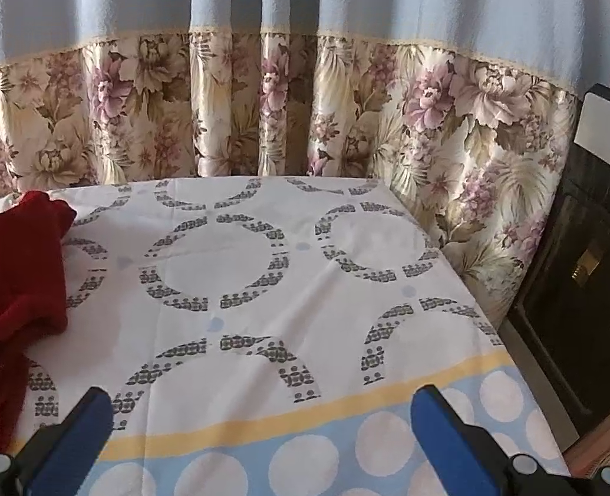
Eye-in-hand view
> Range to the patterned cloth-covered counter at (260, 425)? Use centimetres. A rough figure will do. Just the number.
23
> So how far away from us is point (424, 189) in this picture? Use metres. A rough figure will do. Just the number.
0.61
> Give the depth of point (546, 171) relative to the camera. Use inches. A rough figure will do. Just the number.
22
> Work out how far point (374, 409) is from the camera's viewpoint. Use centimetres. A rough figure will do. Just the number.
25
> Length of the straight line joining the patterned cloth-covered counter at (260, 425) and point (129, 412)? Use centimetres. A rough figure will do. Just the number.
10
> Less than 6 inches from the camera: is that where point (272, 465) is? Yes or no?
No
